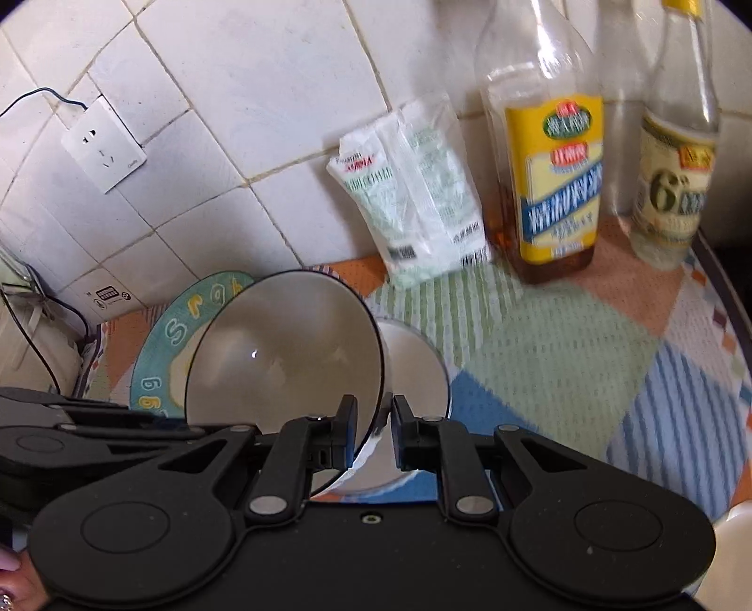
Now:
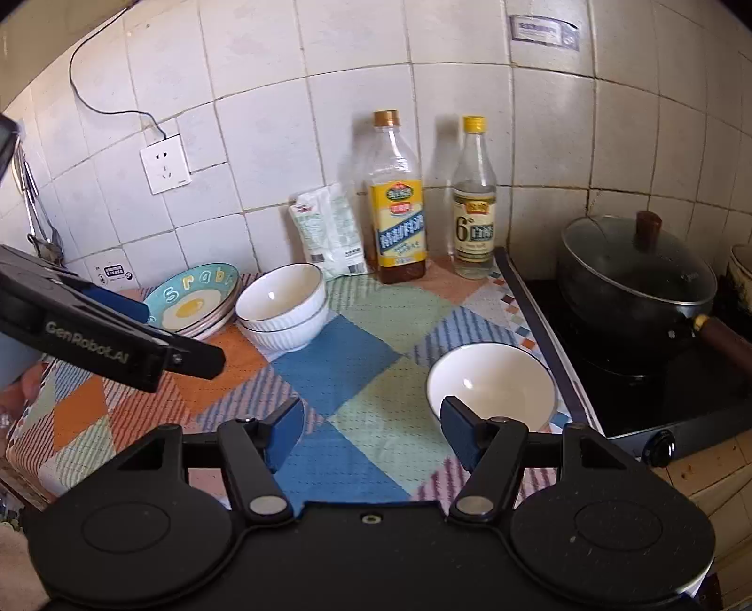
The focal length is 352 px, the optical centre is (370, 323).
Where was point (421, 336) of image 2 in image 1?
[615, 422]
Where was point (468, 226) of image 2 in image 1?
[678, 189]
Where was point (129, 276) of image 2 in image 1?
[127, 296]
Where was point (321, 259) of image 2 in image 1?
[409, 254]
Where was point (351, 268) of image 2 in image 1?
[466, 260]
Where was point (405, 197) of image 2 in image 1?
[579, 132]
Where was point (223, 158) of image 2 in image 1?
[183, 104]
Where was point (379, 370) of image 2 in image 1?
hidden
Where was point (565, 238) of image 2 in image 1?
out of view
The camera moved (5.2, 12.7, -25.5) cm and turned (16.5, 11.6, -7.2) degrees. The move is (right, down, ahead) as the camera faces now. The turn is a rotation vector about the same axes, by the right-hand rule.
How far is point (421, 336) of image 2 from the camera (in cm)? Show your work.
Match in image 1: (615, 422)
Lens distortion: too large to triangulate
Depth ≈ 44.6 cm
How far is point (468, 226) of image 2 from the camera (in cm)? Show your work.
Match in image 1: (678, 189)
Lens distortion: too large to triangulate
Depth ≈ 48.5 cm
